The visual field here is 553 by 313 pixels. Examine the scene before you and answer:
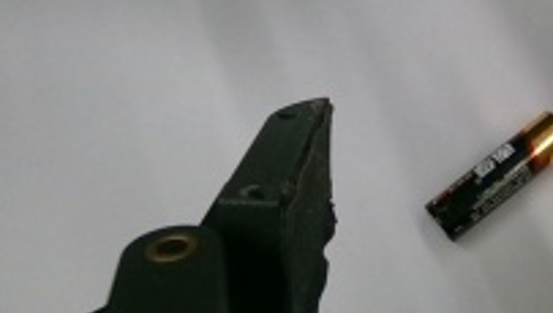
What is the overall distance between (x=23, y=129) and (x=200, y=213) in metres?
0.075

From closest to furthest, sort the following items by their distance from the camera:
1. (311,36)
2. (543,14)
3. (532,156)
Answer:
1. (532,156)
2. (543,14)
3. (311,36)

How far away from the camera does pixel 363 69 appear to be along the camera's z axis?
0.663 feet

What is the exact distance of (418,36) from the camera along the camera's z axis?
0.200 meters

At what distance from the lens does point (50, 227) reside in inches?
8.61

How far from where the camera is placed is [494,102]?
7.34 inches

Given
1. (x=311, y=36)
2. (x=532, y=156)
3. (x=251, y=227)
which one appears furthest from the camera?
(x=311, y=36)

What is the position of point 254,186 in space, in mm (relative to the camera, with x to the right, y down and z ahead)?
(-2, 4, 77)

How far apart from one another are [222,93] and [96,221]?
0.193 ft

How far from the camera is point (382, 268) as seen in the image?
7.26 inches

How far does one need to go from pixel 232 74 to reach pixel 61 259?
82mm

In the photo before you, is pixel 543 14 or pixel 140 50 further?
pixel 140 50

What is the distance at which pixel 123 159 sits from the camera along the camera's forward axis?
21.8 centimetres

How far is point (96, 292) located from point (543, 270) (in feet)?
0.462

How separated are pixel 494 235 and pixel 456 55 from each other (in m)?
0.062

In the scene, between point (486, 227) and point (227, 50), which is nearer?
point (486, 227)

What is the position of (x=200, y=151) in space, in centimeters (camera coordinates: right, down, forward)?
(-2.5, -0.2, 21.1)

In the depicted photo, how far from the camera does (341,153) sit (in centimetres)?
19.7

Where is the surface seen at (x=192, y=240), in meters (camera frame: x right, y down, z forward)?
(-0.009, 0.010, 0.073)

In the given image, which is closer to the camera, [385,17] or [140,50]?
[385,17]

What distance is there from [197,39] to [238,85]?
0.083ft

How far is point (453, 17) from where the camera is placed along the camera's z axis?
0.648 ft

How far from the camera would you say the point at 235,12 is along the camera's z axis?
22.2 centimetres
